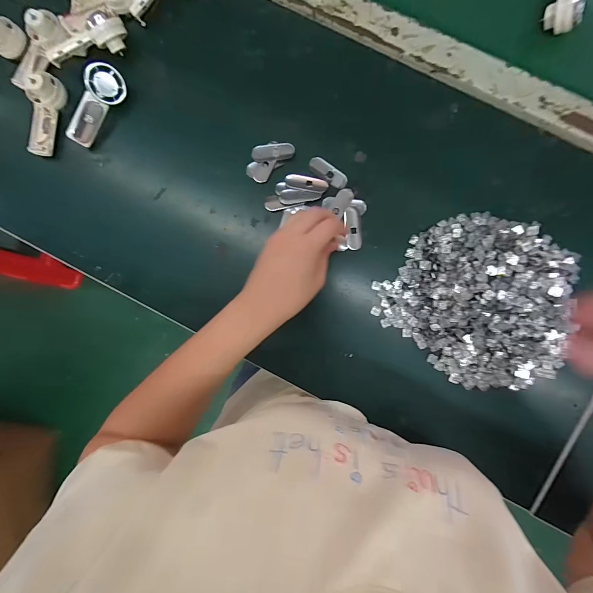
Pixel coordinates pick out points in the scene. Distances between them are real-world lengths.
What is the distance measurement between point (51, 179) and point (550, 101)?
0.591m

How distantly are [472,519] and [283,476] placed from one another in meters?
0.143

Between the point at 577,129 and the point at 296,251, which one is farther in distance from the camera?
the point at 577,129

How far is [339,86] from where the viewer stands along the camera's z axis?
1.195ft

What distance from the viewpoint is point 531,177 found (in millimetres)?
344

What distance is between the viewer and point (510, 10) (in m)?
0.373

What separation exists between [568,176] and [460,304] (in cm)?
18.6

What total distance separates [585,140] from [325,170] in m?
0.293

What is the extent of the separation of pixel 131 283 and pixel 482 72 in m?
0.486

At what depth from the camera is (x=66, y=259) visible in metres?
0.375

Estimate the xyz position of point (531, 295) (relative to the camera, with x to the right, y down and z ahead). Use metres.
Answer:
(0.262, -0.001, 0.339)

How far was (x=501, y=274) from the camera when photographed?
0.347 meters

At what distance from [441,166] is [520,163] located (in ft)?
0.285

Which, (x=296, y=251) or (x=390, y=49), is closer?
(x=296, y=251)

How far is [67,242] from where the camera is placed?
373 mm

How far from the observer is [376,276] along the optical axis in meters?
0.359

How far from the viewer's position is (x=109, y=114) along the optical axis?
14.37 inches

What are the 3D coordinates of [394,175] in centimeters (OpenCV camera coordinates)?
(11.4, -14.0, 35.2)

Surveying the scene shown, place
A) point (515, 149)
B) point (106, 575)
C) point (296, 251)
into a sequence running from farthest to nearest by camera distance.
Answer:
point (515, 149) > point (296, 251) > point (106, 575)

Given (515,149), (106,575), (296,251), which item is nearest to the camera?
(106,575)

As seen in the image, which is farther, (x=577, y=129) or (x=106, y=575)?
(x=577, y=129)

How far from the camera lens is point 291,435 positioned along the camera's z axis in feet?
0.756

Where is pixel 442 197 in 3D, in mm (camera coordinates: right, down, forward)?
(168, -114, 348)
